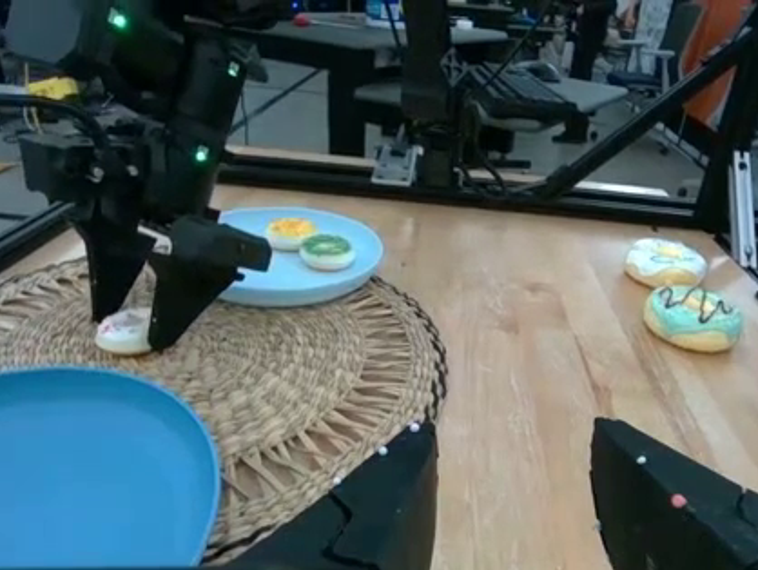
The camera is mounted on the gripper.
distance gripper fingertips→the plate at x=44, y=469? A rough figure will do. About 11in.
